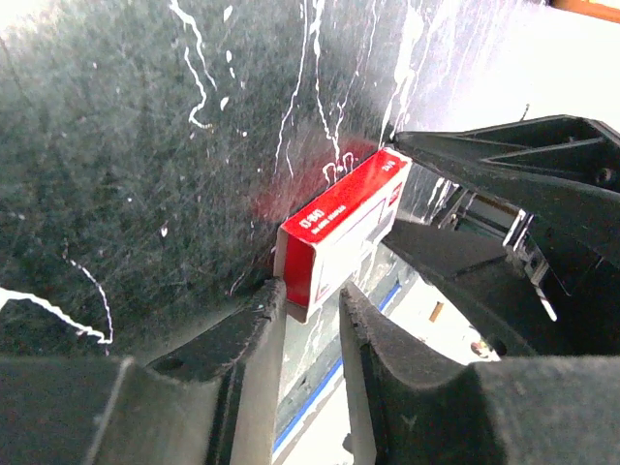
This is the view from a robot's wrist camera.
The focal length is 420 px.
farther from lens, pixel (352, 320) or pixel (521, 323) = Pixel (521, 323)
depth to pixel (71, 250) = 7 cm
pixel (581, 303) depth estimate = 17 cm
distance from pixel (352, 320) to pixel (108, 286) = 5 cm
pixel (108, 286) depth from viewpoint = 8 cm
